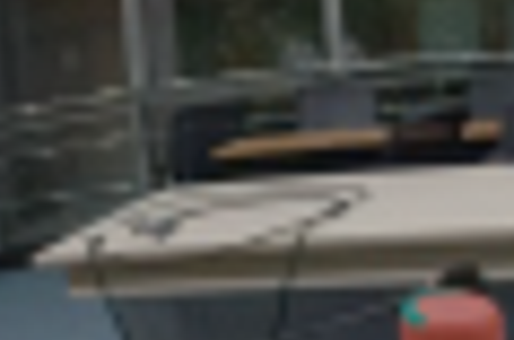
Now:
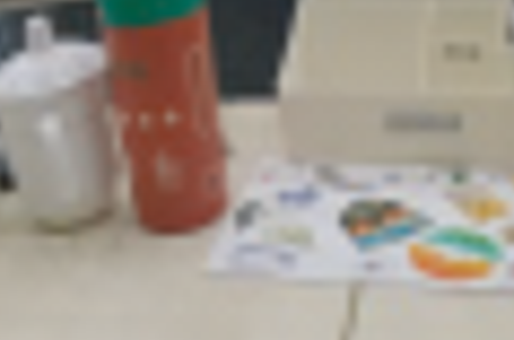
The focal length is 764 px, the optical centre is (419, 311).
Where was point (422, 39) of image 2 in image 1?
out of view
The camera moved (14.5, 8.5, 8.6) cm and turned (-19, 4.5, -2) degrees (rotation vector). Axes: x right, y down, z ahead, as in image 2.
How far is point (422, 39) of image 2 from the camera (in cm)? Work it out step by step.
Same point in image 1: out of view, so can't triangulate
Depth by eye ≈ 55.7 cm
